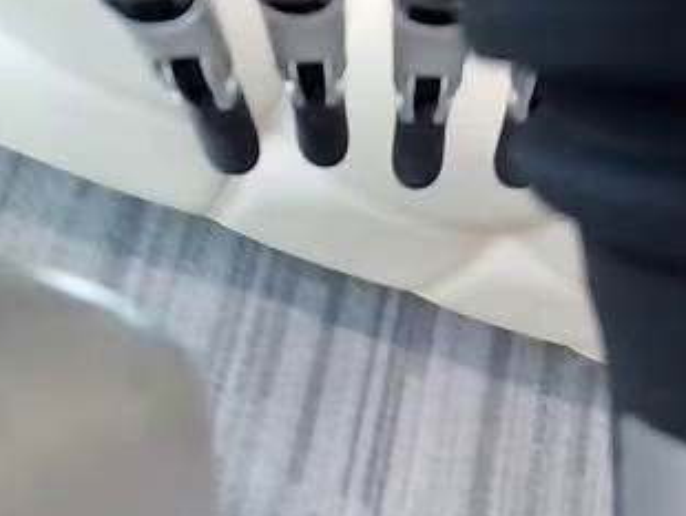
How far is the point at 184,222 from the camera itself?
57.2 cm

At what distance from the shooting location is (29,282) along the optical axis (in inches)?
4.33

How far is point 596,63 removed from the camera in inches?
1.97

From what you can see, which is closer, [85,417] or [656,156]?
[656,156]

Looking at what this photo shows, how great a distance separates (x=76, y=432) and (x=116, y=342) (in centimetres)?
1.8

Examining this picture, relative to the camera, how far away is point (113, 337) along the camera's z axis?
11.9 cm

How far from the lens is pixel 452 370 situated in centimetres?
60.7

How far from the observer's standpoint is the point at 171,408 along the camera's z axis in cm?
12.9

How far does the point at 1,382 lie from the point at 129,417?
24 millimetres

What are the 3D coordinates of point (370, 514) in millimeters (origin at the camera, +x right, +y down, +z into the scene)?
(22, 212, 532)

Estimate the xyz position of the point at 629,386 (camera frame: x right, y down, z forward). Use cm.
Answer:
(2.6, 1.2, 5.9)

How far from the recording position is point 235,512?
498 millimetres

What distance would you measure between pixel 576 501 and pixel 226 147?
573mm

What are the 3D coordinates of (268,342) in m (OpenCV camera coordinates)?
(-0.061, 0.071, 0.556)

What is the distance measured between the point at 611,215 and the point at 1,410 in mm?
86

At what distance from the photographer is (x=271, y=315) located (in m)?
0.565

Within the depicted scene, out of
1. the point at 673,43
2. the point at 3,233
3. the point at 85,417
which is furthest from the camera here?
the point at 3,233

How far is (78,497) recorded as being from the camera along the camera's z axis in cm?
10.5

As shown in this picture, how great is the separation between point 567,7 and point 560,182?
0.013m

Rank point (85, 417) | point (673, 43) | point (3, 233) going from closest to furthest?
point (673, 43), point (85, 417), point (3, 233)

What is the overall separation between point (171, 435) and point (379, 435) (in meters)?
0.453

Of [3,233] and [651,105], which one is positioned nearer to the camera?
[651,105]
